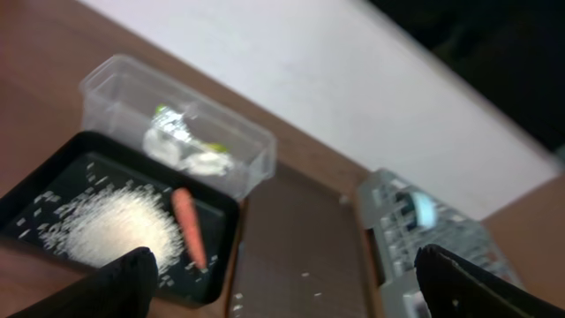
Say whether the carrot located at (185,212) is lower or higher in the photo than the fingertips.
Higher

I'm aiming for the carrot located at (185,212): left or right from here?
Left

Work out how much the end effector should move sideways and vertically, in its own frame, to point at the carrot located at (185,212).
Left by 6.0 inches; down by 7.7 inches

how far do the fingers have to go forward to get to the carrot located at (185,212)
11.5 inches

